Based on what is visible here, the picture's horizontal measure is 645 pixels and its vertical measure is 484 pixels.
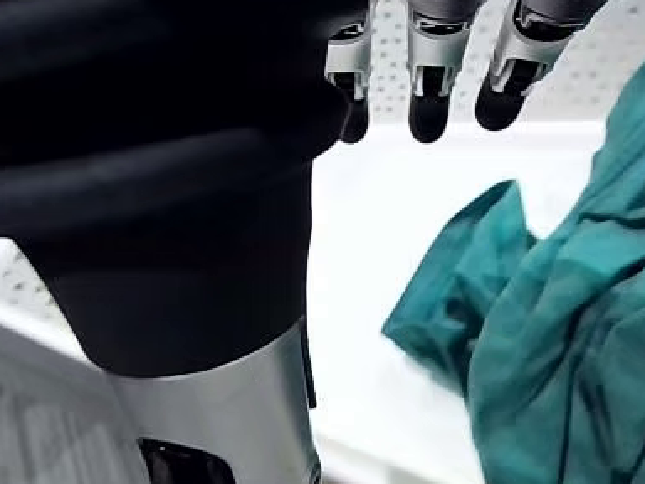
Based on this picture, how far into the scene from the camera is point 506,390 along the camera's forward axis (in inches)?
7.41

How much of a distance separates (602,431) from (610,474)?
1.4 cm

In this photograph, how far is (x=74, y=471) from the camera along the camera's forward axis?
3.146 feet

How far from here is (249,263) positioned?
0.202 ft

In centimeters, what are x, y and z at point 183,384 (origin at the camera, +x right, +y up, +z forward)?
(-1.4, -1.4, 5.2)

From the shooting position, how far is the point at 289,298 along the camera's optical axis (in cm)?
6.8

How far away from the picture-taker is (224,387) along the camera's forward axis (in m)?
0.052

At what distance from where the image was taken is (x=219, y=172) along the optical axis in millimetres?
53

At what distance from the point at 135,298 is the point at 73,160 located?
0.017 metres

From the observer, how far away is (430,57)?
14.8cm

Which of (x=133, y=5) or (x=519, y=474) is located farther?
(x=519, y=474)

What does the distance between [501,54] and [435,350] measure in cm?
15.3

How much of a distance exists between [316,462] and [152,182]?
0.121 ft

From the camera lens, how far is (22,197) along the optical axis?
52mm

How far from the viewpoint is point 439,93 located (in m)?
0.156

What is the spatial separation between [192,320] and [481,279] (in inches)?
7.76

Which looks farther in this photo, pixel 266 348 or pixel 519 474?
pixel 519 474

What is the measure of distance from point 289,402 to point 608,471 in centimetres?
15.3

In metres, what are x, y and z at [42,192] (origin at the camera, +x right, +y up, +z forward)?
(-0.028, 0.005, 0.051)

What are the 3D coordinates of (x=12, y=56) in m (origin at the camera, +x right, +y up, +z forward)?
(-0.028, 0.017, 0.047)

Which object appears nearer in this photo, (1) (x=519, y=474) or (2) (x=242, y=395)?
(2) (x=242, y=395)
